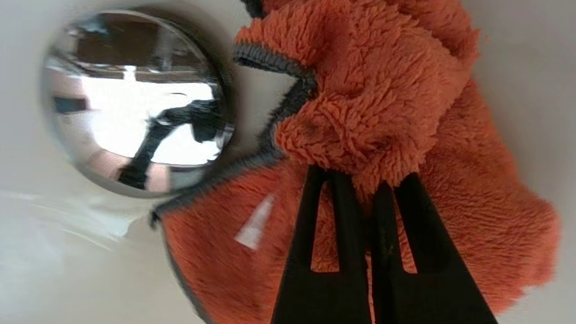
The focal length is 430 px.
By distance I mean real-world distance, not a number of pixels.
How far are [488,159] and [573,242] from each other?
6.2 cm

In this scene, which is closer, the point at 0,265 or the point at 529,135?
the point at 529,135

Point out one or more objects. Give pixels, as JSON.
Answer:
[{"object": "chrome drain plug", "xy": [135, 100]}, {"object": "orange-red towel", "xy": [396, 97]}]

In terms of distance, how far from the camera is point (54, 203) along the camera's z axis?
7.85 inches

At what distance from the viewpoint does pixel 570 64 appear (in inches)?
5.38

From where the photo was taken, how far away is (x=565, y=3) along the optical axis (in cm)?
13.1

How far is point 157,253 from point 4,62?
100 millimetres

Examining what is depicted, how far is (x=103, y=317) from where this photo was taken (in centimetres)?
21.1

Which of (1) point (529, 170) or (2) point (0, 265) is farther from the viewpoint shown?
(2) point (0, 265)

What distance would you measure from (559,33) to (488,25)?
0.074 feet

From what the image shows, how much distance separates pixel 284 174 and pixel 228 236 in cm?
3.0

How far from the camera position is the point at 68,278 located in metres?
0.210

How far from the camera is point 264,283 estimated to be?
145mm

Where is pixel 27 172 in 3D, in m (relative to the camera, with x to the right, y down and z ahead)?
(-0.114, 0.005, 0.197)

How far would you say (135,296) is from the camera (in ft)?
0.671

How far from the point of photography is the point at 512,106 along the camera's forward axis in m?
0.147

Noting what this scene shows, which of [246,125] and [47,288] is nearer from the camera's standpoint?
[246,125]

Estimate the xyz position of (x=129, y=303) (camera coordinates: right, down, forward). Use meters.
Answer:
(-0.074, 0.066, 0.206)
